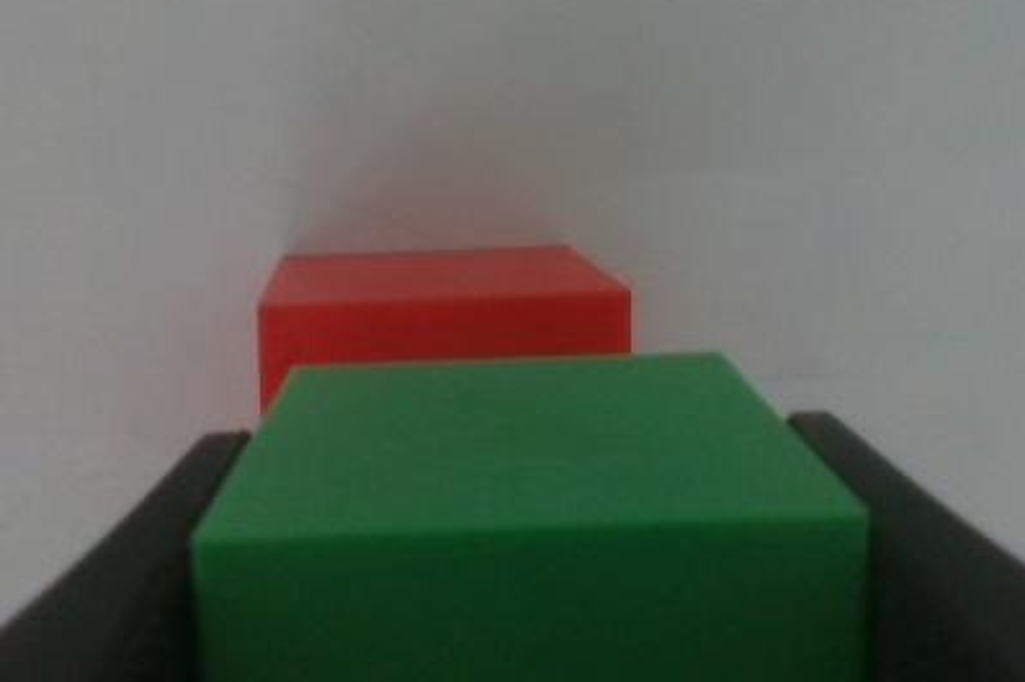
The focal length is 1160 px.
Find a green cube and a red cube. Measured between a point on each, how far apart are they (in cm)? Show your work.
Green cube: at (560, 516), depth ≈ 9.6 cm
Red cube: at (490, 299), depth ≈ 16.4 cm
Difference across the image ≈ 1.4 cm
Depth difference = 16.4 − 9.6 = 6.8 cm
Total distance = √(difference across the image² + depth difference²) = √(1.4² + 6.8²) = 6.9 cm
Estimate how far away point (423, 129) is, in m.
0.196
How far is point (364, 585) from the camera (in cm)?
9.2
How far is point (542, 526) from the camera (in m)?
0.095
